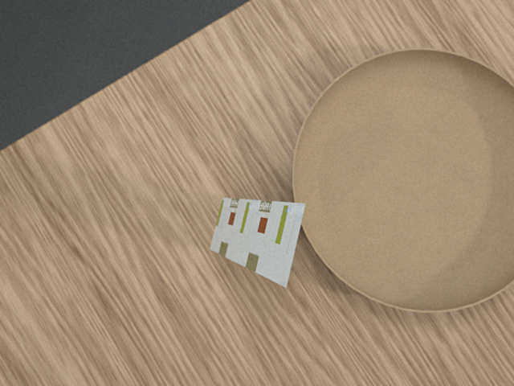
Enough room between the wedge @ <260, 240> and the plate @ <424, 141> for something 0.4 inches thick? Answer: No
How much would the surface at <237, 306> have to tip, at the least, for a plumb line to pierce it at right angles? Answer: Approximately 0°
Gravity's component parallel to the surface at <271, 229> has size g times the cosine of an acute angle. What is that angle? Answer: Approximately 24°
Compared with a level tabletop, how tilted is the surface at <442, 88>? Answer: Approximately 21°
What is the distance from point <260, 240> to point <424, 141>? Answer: Approximately 6.9 inches
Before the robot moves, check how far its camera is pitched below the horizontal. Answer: Approximately 85°
